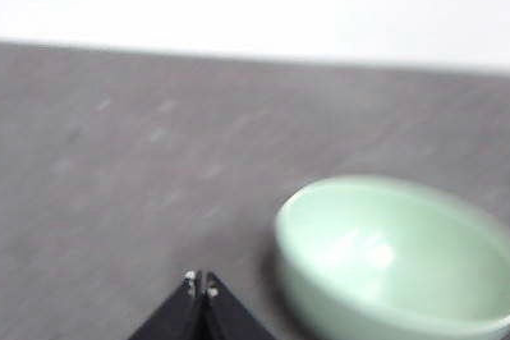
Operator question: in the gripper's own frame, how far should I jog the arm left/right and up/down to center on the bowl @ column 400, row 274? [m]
0.125 m to the right; 0.114 m down
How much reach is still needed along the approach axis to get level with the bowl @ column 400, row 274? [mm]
206 mm
